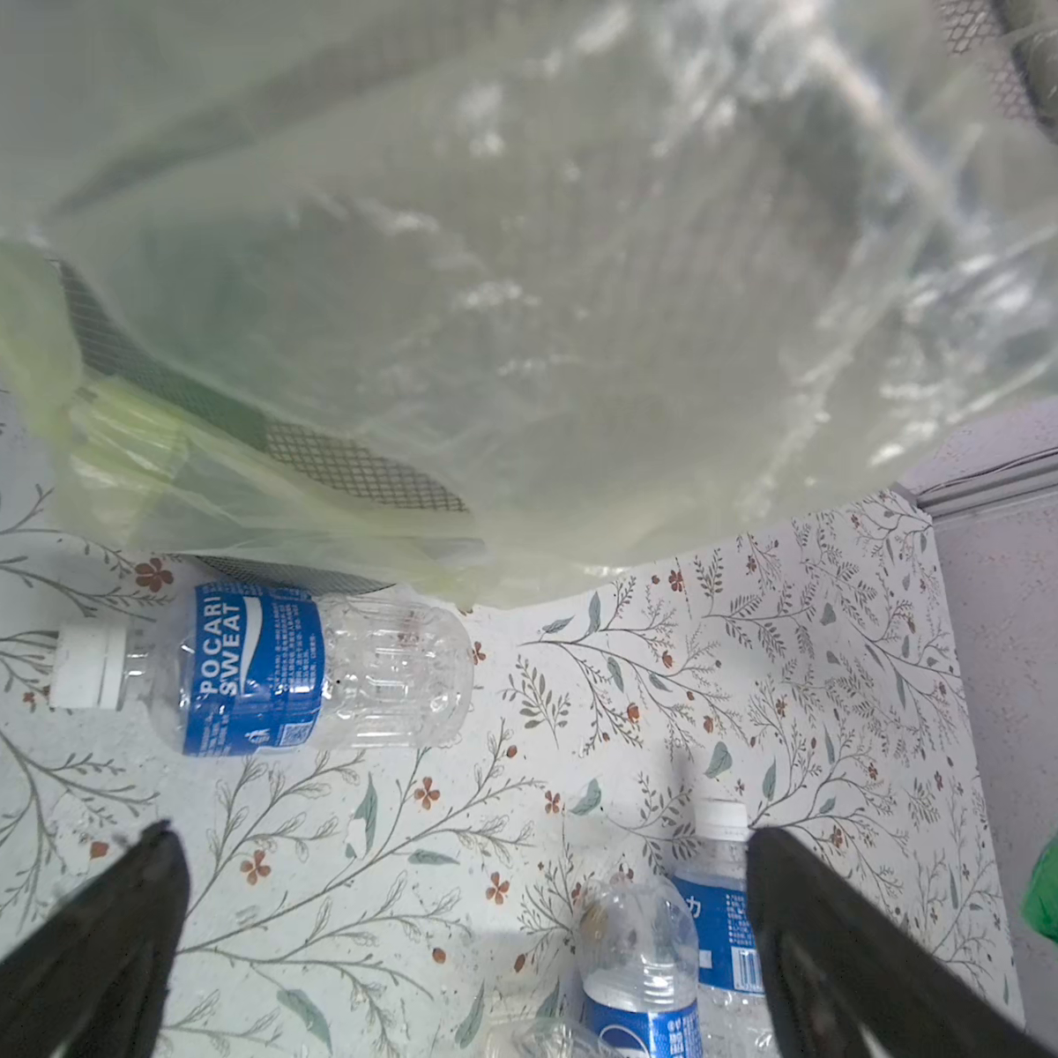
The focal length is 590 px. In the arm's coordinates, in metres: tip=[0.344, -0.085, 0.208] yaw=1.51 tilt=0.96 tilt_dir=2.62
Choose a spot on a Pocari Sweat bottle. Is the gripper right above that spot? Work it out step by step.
Pocari Sweat bottle: pixel (273, 666)
Going straight down, the gripper lands at: (232, 795)
Gap right in the image ~ -0.004 m
Gap up in the image ~ 0.044 m
Image right, in the arm's axes = (cos(yaw), sin(yaw)) = (cos(1.51), sin(1.51)) = (0.061, 0.998)
Image up, in the arm's axes = (-sin(yaw), cos(yaw)) = (-0.998, 0.061)
Move = gap right * image right + gap up * image up = -0.004 * (0.061, 0.998) + 0.044 * (-0.998, 0.061) = (-0.044, -0.001) m
Target = tip + move = (0.344, -0.085) + (-0.044, -0.001) = (0.300, -0.086) m
Distance to move = sqrt((-0.044)**2 + (-0.001)**2) = 0.044 m
Lined up (within 0.02 m)? 0.044 >= 0.02, so no
